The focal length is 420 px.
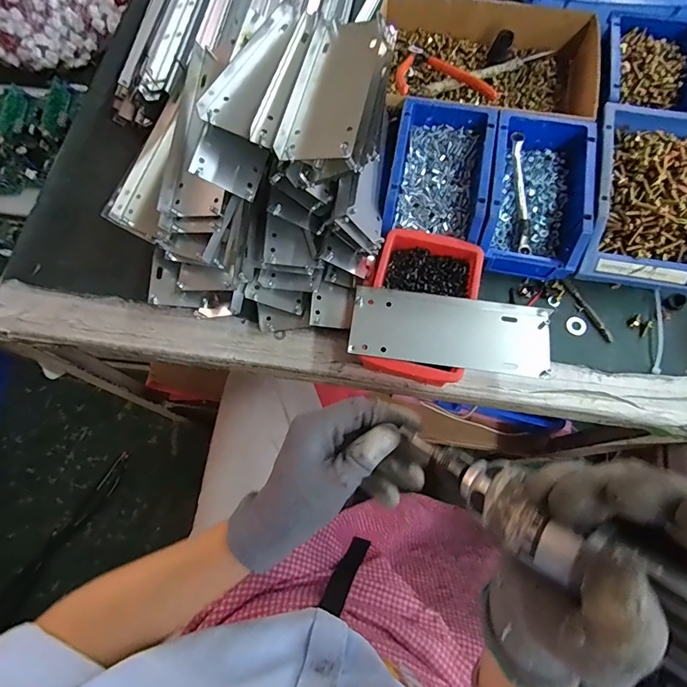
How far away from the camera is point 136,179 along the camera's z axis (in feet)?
1.401

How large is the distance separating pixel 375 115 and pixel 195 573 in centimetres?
40.1

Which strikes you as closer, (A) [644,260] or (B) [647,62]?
(A) [644,260]

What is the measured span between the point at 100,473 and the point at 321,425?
1.115 meters

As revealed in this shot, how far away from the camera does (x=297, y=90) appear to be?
0.369m

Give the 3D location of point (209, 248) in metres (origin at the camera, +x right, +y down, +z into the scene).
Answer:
(-0.127, -0.090, 0.398)

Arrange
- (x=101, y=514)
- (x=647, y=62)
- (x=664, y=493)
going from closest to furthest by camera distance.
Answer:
(x=664, y=493) → (x=647, y=62) → (x=101, y=514)

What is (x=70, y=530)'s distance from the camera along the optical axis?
1.113 m

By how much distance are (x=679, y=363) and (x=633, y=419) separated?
0.276 feet

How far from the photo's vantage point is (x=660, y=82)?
48.2 centimetres

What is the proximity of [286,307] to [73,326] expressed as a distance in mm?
230

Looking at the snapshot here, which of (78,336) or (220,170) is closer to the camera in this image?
(220,170)

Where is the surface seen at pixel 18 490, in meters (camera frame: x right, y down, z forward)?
(-0.883, 0.401, 1.148)

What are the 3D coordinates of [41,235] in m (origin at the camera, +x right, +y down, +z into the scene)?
(-0.347, -0.124, 0.485)

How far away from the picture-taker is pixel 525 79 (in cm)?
54.5

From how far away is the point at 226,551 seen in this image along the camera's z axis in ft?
0.993

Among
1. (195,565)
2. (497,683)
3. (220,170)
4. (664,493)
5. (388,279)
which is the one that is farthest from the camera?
(388,279)

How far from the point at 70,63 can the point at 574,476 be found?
84.6 cm

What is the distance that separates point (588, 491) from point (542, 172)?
0.393m

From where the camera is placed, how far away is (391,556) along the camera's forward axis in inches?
24.76

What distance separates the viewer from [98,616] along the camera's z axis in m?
0.314

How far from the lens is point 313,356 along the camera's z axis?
441 mm

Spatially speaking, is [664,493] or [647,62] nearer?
[664,493]
